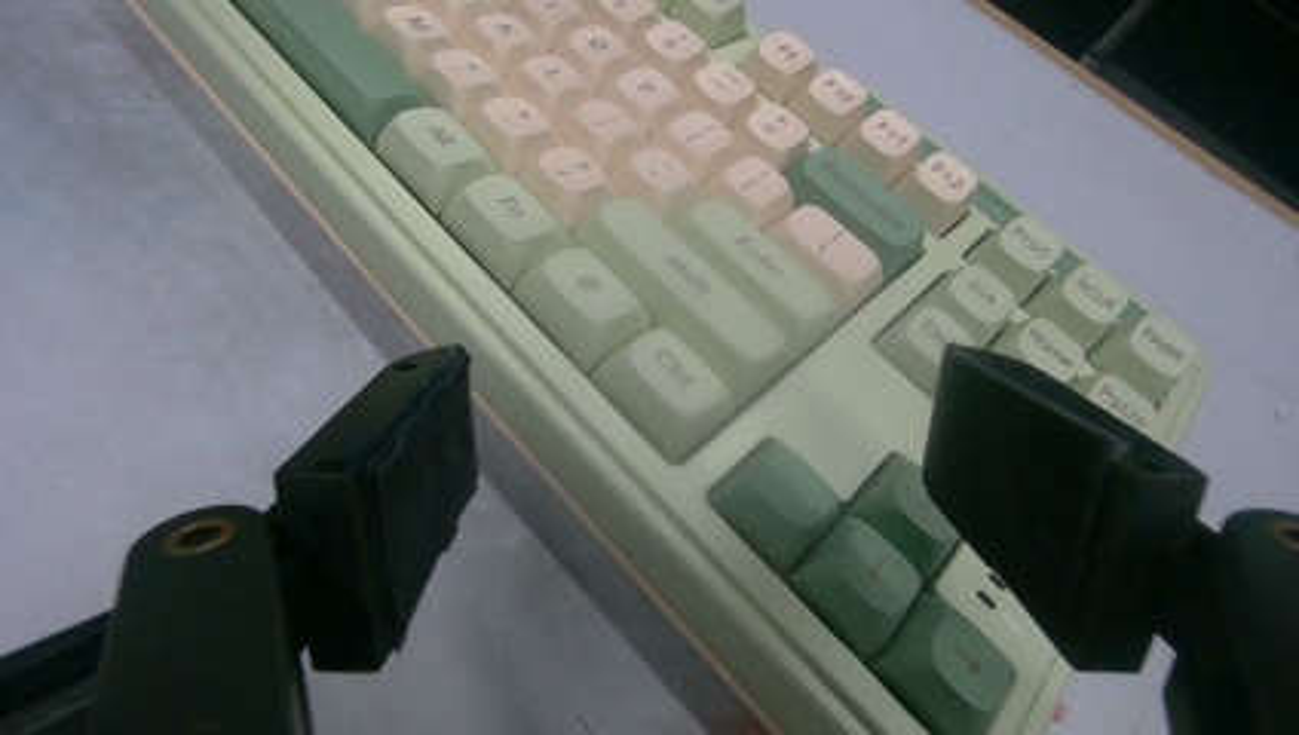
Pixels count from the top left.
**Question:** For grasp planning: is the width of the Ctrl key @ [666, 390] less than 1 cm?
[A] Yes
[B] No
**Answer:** [B]

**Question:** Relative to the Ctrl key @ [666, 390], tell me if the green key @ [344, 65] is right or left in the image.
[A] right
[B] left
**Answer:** [B]

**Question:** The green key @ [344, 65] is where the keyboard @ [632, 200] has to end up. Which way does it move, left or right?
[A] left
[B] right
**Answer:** [A]

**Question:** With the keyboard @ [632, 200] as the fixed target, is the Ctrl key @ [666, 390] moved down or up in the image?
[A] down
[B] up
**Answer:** [B]

